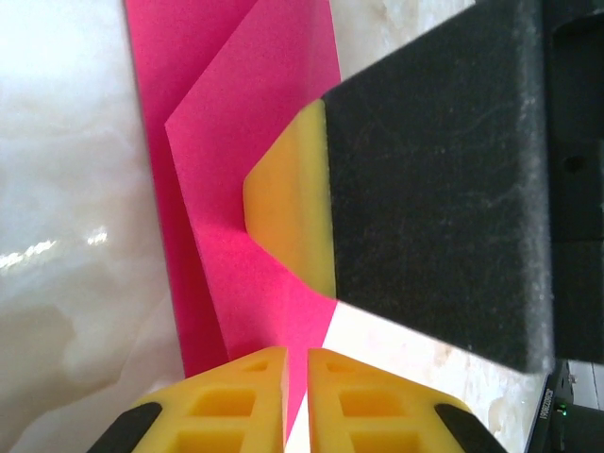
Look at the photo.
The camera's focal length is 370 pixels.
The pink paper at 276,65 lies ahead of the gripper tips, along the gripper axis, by 0.08m.
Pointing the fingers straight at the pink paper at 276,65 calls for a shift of 0.01m to the left and 0.07m up.
